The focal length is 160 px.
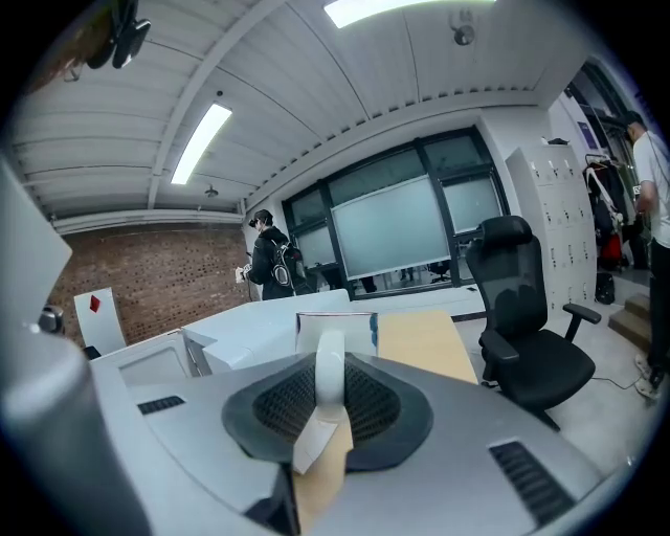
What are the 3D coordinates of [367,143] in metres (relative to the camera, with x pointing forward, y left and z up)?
(1.847, -0.514, 1.840)

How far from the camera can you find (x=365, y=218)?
95.33 inches

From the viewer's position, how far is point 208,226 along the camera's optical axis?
2604mm

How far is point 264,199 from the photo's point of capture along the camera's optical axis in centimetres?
285.2

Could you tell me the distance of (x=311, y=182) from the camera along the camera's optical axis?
8.542 ft

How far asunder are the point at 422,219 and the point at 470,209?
714 millimetres

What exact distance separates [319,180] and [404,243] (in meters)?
1.82

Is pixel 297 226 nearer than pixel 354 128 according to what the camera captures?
No

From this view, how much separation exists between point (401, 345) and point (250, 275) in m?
1.25

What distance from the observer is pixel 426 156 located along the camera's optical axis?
179.9cm

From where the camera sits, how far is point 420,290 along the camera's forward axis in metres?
2.20

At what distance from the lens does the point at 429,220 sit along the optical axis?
1996mm

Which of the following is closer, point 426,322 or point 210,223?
point 426,322

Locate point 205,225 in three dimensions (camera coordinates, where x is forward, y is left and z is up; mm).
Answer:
(2549, 2470, 939)

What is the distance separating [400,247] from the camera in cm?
227.3

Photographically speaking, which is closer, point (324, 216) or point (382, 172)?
point (382, 172)

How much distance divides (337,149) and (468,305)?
2.83 metres

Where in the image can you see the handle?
[330, 377]
